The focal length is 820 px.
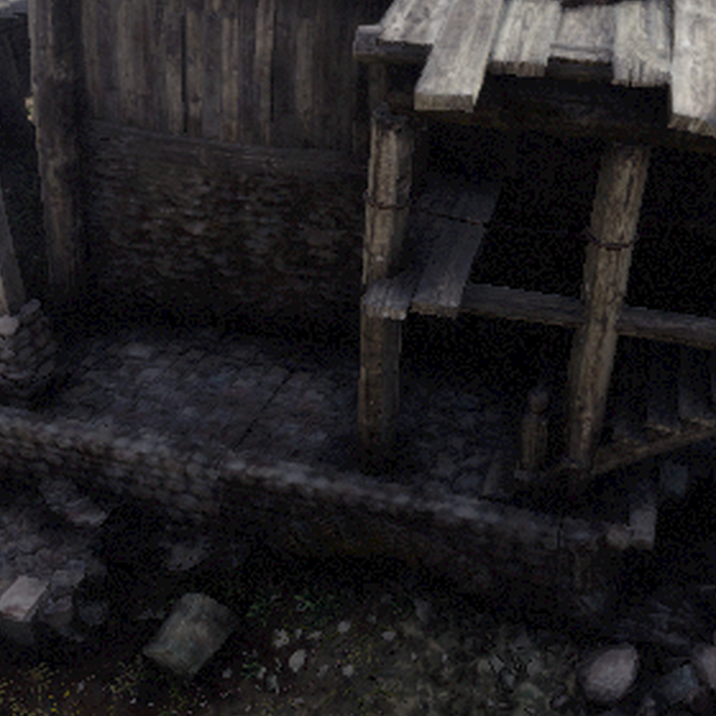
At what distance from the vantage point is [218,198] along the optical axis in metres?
11.3

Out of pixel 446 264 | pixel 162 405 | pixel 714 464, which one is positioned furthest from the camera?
pixel 162 405

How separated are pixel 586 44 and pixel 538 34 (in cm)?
44

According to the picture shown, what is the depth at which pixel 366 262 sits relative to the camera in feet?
28.1

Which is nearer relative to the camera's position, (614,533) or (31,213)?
(614,533)

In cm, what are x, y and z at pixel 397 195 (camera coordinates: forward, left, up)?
(798, -39, 161)

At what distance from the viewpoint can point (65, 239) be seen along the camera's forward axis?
1222cm

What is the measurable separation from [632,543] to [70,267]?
27.8 ft

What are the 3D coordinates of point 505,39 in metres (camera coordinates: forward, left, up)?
(6.57, -1.24, 2.72)

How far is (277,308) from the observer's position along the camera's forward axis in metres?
12.2

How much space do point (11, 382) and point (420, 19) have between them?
723 centimetres

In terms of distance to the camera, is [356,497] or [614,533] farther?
[356,497]

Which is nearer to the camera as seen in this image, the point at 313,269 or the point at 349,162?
the point at 349,162

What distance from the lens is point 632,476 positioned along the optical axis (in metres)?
9.82

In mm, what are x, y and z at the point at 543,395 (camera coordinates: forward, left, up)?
(8915, -2019, -372)

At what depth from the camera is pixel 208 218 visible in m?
11.6

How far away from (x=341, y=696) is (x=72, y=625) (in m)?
3.10

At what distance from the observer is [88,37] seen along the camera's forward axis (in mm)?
10593

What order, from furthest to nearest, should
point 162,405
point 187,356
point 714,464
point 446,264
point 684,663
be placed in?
point 187,356 → point 162,405 → point 714,464 → point 684,663 → point 446,264

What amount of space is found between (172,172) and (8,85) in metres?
7.77

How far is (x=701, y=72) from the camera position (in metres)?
5.91

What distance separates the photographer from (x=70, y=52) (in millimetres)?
10716

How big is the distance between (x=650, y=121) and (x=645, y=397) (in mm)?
3580
